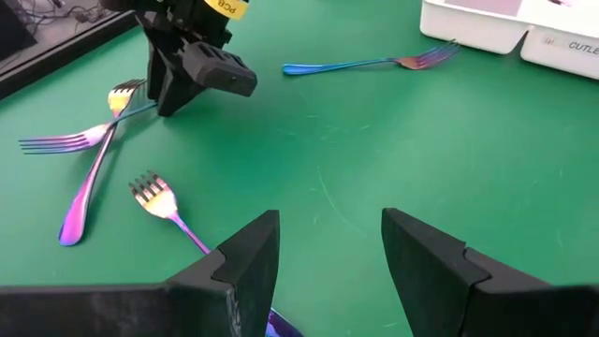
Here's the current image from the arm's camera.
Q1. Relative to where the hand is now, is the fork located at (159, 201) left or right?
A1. Left.

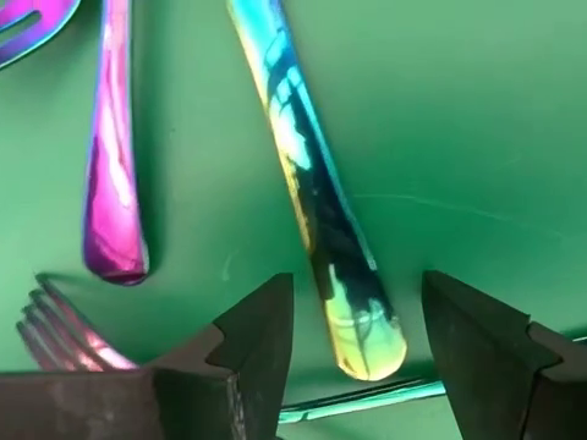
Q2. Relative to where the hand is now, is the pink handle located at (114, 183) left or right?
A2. Left.

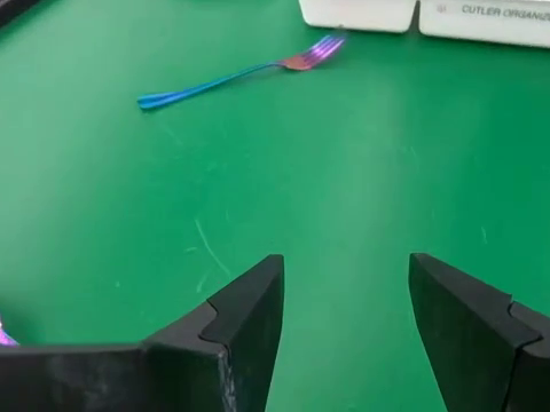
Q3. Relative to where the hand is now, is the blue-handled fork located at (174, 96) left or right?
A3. Left.

